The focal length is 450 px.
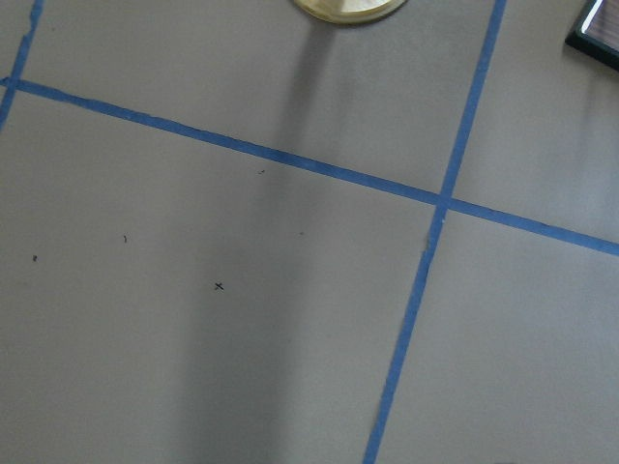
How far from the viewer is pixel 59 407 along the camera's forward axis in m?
0.388

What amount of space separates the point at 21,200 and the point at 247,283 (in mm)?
216

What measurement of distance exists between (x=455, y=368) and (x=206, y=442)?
0.221m

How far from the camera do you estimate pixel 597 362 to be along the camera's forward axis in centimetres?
37.6

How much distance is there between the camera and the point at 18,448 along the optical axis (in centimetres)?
38.8

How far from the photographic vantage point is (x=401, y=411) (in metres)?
0.379

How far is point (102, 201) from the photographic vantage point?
15.61 inches

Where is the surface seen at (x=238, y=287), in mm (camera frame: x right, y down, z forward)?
(-63, 50, 389)

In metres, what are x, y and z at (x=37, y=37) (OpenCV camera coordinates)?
(-0.250, -0.177, 0.407)

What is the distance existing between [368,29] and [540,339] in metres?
0.307

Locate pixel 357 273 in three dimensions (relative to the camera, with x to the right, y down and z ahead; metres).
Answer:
(0.040, 0.037, 0.386)

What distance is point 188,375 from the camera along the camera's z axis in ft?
1.267

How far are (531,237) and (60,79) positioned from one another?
440 millimetres

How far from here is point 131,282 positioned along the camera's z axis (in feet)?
1.285

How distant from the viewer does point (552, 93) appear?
388mm

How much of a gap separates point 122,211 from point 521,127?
357mm

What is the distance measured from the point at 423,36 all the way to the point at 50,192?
35.9 cm

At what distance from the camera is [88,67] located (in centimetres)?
40.4
